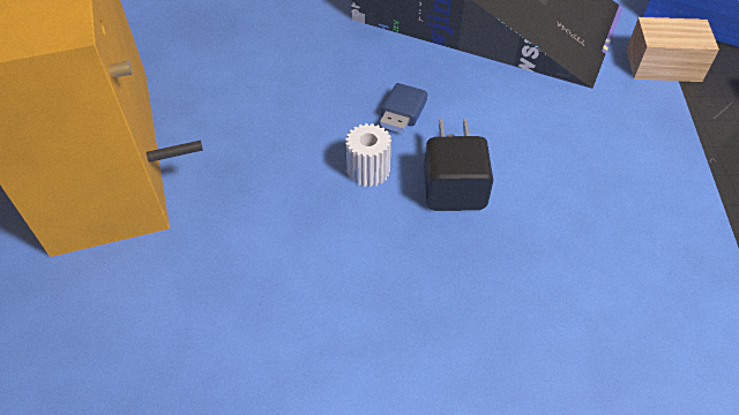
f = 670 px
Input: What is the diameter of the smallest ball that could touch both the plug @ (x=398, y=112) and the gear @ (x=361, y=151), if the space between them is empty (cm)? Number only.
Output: 2
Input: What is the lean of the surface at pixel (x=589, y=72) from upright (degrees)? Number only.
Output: 65
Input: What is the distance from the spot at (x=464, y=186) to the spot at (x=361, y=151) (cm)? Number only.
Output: 5
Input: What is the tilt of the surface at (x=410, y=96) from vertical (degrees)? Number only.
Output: 90
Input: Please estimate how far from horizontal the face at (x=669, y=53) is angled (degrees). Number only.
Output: 88
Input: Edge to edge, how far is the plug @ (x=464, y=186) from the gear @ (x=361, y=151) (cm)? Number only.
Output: 2
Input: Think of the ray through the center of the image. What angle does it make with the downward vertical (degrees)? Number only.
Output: 38
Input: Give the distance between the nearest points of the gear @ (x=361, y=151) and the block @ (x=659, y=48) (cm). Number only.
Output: 16
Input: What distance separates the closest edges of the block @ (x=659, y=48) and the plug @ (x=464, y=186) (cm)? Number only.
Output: 12
